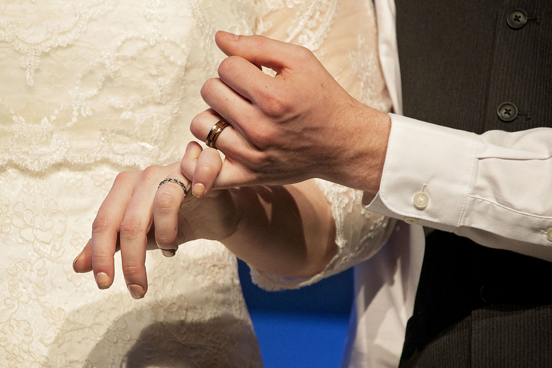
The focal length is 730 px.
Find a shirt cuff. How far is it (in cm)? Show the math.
Pixel: (426, 173)
Opposite edges: (416, 222), (435, 126)
Span in the image = √((435 - 416)² + (222 - 126)²) = 98 px
Physical span ≈ 8.8 cm
Distance from the camera = focal length × physical span / span in the image = 730 × 8.8 / 98 = 65.6 cm
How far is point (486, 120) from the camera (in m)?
0.769
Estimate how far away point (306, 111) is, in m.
0.597
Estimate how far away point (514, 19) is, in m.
0.759
